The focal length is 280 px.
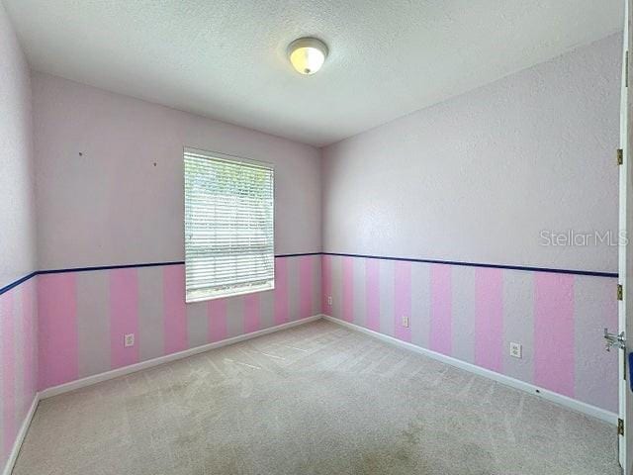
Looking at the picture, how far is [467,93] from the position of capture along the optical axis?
254 centimetres

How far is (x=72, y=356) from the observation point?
7.52 feet

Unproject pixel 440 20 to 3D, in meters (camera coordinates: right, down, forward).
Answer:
(0.76, -1.33, 1.69)

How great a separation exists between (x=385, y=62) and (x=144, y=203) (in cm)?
245

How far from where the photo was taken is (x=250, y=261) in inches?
135

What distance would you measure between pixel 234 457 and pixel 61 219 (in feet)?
7.37

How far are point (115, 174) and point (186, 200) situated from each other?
2.09 ft

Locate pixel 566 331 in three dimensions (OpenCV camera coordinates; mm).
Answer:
(1850, 692, 2047)

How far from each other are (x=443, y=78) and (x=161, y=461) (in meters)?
3.33

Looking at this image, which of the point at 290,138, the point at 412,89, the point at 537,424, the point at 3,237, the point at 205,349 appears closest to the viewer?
the point at 3,237

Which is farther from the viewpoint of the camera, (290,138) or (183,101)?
(290,138)

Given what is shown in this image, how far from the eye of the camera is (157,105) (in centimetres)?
272

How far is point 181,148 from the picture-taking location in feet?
9.41

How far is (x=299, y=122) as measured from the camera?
3.21 meters

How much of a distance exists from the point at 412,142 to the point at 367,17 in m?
1.54

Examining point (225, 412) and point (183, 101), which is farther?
point (183, 101)

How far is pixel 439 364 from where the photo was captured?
2.70m

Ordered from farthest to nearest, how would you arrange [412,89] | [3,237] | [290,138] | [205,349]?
[290,138], [205,349], [412,89], [3,237]

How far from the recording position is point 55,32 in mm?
1763

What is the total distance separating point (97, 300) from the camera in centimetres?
241

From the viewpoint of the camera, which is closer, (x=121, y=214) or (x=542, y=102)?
(x=542, y=102)

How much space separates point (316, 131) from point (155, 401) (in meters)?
3.18

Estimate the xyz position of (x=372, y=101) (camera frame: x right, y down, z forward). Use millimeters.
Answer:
(550, -1339, 2721)
